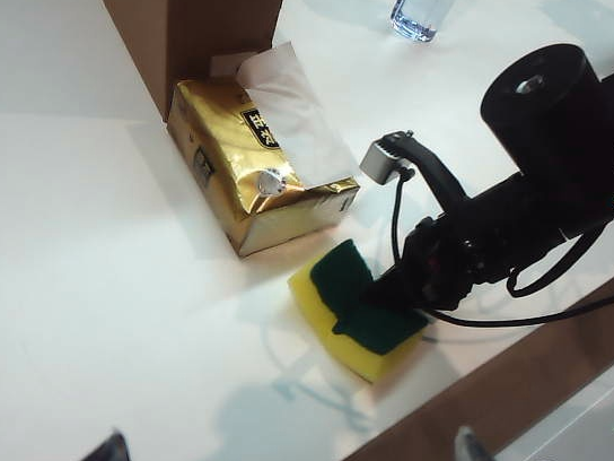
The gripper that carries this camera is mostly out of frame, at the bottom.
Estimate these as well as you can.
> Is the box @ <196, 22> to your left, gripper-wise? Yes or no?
Yes
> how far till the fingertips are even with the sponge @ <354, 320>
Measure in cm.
Around 24 centimetres
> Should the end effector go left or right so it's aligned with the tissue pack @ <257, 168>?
Left
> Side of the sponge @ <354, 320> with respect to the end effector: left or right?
Right
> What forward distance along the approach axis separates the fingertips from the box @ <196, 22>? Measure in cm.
Around 34 centimetres
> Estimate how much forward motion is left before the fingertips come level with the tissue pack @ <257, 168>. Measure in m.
Around 0.29 metres
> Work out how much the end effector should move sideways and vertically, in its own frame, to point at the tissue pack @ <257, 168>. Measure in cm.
5 centimetres to the left / 5 centimetres down
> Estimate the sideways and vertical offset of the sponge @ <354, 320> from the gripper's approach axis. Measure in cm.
2 centimetres to the right / 15 centimetres down
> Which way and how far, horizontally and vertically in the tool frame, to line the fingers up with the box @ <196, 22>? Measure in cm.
10 centimetres to the left / 4 centimetres up
